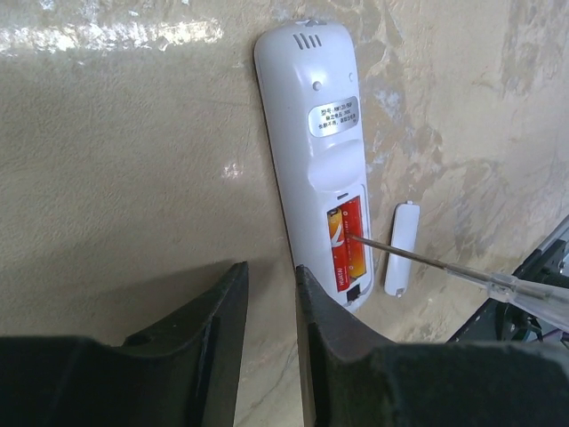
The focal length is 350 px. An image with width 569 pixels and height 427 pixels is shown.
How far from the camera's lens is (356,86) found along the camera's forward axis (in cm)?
14.3

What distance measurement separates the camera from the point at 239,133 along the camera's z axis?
0.450 feet

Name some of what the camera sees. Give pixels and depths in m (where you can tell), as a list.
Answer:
- white remote control (311,133): 0.135 m
- thin screwdriver (427,261)

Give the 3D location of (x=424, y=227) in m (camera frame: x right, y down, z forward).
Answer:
(0.097, 0.008, 0.249)

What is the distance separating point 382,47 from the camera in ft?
0.576

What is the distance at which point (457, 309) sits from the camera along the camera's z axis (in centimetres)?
32.9

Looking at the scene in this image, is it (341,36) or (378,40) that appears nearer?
(341,36)

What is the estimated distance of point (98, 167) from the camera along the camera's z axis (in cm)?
10.9

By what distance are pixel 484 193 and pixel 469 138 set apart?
6.7 centimetres

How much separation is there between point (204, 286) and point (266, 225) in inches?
1.48

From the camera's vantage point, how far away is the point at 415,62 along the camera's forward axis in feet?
0.642

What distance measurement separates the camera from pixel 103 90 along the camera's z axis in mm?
105

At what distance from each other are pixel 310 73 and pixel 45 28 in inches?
3.21

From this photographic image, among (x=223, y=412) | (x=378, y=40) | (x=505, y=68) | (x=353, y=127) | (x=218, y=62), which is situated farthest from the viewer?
(x=505, y=68)

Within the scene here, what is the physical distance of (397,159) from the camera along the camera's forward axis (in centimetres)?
20.8

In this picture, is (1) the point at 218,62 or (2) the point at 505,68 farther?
(2) the point at 505,68

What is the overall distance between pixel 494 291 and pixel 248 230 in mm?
95

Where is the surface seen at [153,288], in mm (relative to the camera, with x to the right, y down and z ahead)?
(-52, 27, 130)
